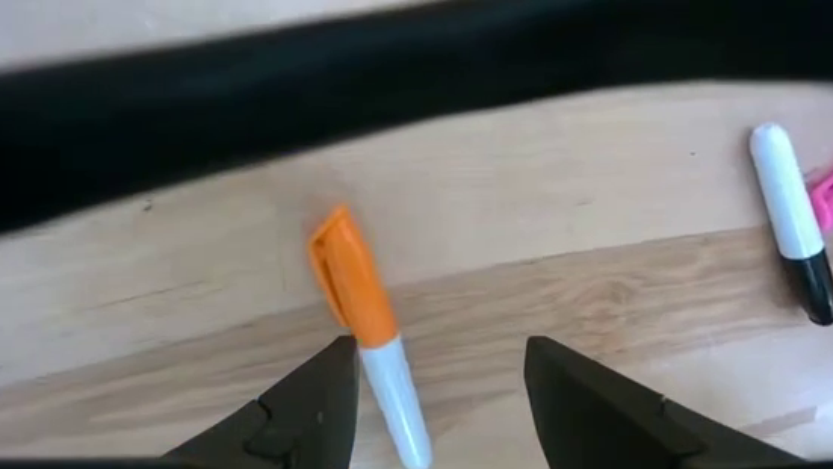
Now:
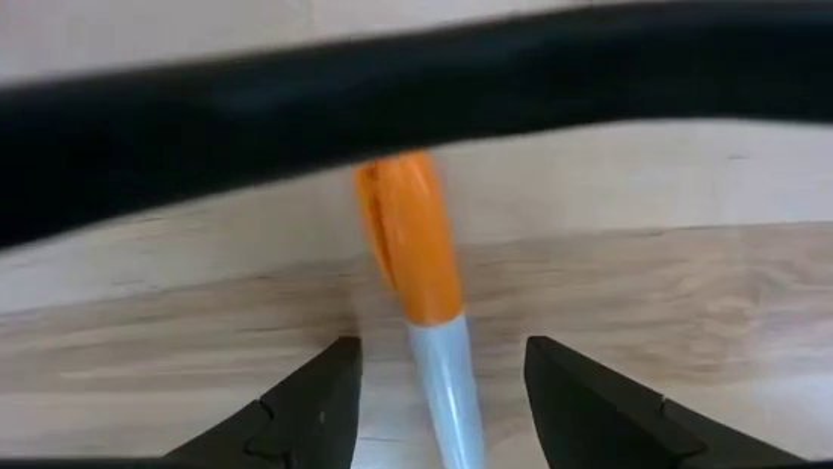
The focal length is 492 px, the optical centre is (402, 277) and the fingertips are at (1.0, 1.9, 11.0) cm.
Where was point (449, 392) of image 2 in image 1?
[396, 399]
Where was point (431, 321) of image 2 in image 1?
[375, 344]
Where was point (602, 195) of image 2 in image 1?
[488, 240]
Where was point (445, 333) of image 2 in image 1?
[386, 352]
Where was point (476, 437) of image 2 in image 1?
[422, 434]
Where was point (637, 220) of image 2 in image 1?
[517, 254]
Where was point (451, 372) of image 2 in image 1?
[395, 383]
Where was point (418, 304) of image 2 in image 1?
[364, 332]
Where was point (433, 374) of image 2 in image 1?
[381, 385]
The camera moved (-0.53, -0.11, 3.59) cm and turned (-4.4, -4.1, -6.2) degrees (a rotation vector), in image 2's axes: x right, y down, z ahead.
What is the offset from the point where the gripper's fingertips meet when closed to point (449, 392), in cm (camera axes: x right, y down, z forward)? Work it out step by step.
Same point in image 1: (396, 399)
Lens distortion: small
Without the rotation = (396, 399) rotated by (4.4, 4.1, 6.2) degrees = (420, 360)
Parallax in y = 360 - 392 = -32 px
Pixels from centre = 360 - 277 = 83 px
Depth = (focal length * move down - pixels from centre * move ahead) / parallax = (492 * (-0.11) - 83 * 3.59) / (-32) = (-54.12 - 297.97) / (-32) = -352.09 / (-32) = 11.0 cm
Right of the camera = (x - centre x) * depth / focal length = (449 - 402) * 11.0 / 492 = 1.1 cm
Down from the camera = (y - centre y) * depth / focal length = (392 - 277) * 11.0 / 492 = 2.6 cm
Offset = (right, down, depth) - fingertips = (1.1, 2.6, 11.0) - (1.0, 1.9, 11.0) = (0.1, 0.7, 0.0) cm
Between the fingers? yes
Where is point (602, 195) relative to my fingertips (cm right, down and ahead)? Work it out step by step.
Same point in image 1: (488, 240)
Lens distortion: small
Without the rotation = (488, 240) rotated by (4.4, 4.1, 6.2) degrees = (531, 213)
Parallax in x = 531 - 602 = -71 px
Pixels from centre = 531 - 402 = 129 px
Depth = (focal length * move right - pixels from centre * move ahead) / parallax = (492 * (-0.53) - 129 * 3.59) / (-71) = (-260.76 - 463.11) / (-71) = -723.87 / (-71) = 10.2 cm
Right of the camera = (x - centre x) * depth / focal length = (602 - 402) * 10.2 / 492 = 4.1 cm
Down from the camera = (y - centre y) * depth / focal length = (195 - 277) * 10.2 / 492 = -1.7 cm
Offset = (right, down, depth) - fingertips = (4.1, -1.7, 10.2) - (1.0, 1.9, 11.0) = (3.1, -3.6, -0.8) cm
Between the fingers? no
